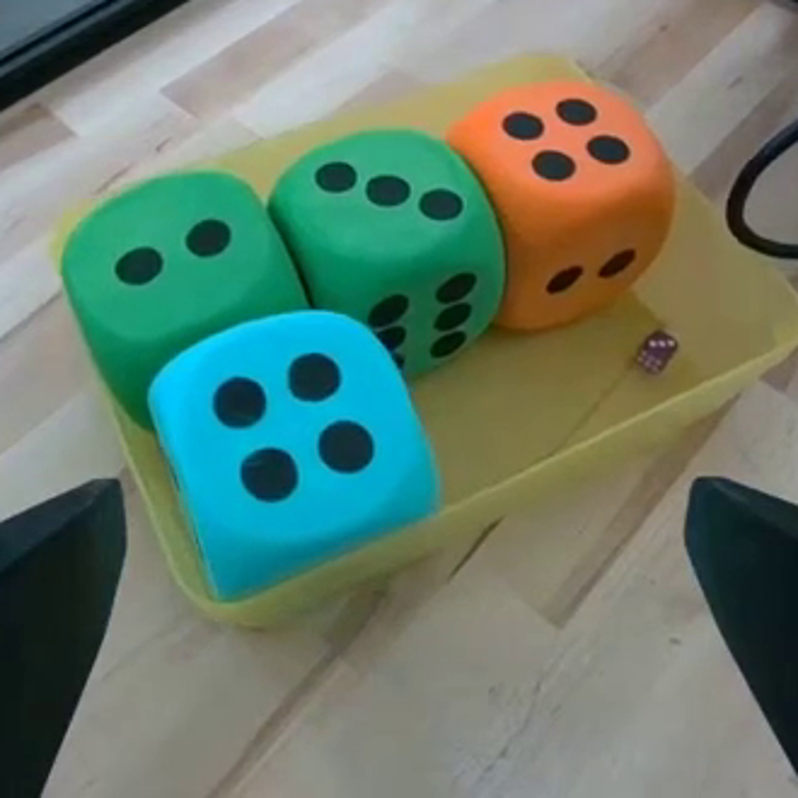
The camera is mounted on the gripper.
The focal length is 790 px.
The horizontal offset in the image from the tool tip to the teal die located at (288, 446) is 0.03 m left.
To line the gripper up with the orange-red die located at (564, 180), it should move 0.08 m right and 0.02 m up.
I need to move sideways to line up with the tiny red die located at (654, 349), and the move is 0.13 m right.
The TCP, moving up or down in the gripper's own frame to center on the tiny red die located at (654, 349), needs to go 0.05 m down.
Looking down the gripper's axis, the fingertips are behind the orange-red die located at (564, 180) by 0.22 m.
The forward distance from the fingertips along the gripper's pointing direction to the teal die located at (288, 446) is 0.12 m.
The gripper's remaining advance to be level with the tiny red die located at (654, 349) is 0.23 m.
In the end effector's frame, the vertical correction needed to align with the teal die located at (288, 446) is 0.05 m down.
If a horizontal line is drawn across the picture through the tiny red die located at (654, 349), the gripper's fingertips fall below it.
